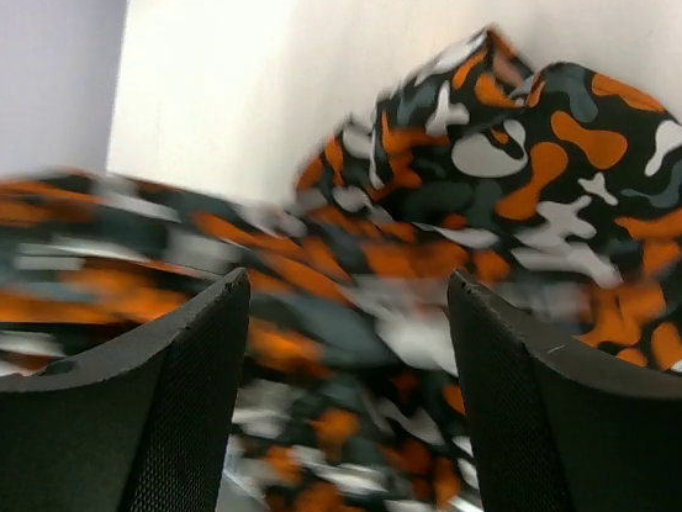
[request] how much further is pixel 627,339 than pixel 592,484 from the cam
Options: 33.7 inches | 8.4 inches | 16.8 inches | 67.5 inches
[reply] 8.4 inches
[request] Which is more close to camera, pixel 421,174 or pixel 227,45?
Options: pixel 421,174 | pixel 227,45
[reply] pixel 421,174
[request] The blurred shorts at 540,181 closer than pixel 566,468?
Options: Yes | No
[reply] No
[request] Please report the distance between the lens and pixel 54,128.
Options: 27.9 inches | 55.5 inches
[reply] 27.9 inches
[request] Tell me the distance from the viewpoint to pixel 664,73.
Options: 7.6 inches | 12.4 inches
[reply] 12.4 inches
